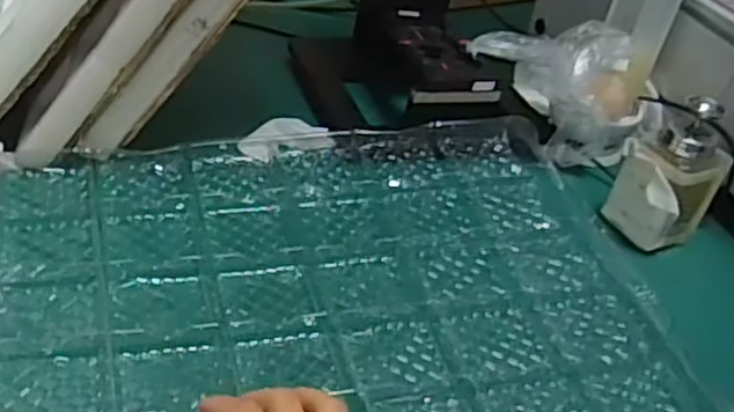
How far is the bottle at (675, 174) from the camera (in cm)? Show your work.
Opposite edges: (708, 98), (639, 249)
Physical span ≈ 12.6 cm
Span in pixels = √((708 − 639)² + (249 − 98)²) = 166 px
Focal length ≈ 780 px
Distance from the camera = focal length × physical span / span in pixels = 780 × 12.6 / 166 = 59.2 cm
